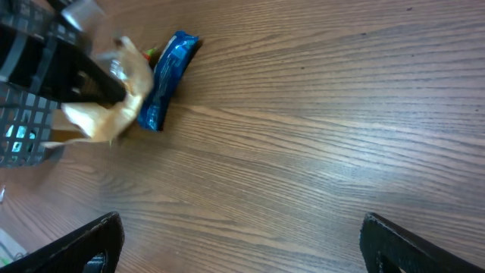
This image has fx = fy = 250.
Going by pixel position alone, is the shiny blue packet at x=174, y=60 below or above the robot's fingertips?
Above

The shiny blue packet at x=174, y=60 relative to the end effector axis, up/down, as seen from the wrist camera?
Up 13 mm

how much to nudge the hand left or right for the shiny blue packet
Left 117 mm

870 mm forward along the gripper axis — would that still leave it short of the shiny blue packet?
Nope

